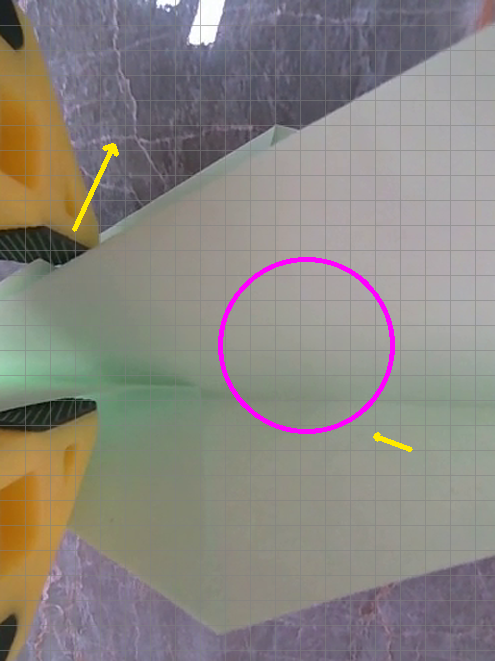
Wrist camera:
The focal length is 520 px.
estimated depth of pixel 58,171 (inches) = 2.9
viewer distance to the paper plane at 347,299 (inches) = 3.4
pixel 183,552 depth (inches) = 4.5
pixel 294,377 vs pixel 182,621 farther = pixel 182,621
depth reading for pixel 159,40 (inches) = 3.9
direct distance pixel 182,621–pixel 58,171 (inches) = 4.7
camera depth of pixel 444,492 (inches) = 3.7
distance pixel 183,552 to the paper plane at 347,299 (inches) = 2.6
